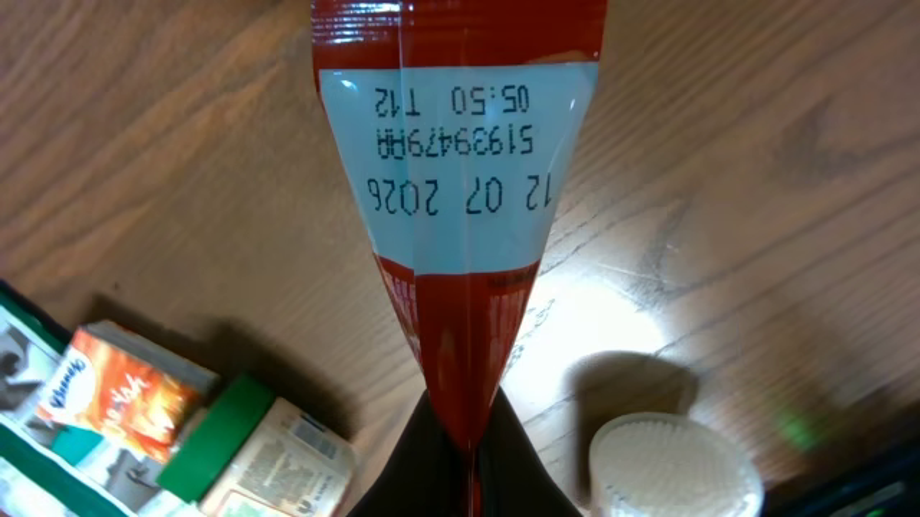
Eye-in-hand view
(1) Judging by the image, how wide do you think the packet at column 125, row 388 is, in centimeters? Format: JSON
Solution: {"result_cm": 7.0}
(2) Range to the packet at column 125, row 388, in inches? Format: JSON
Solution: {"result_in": 9.7}
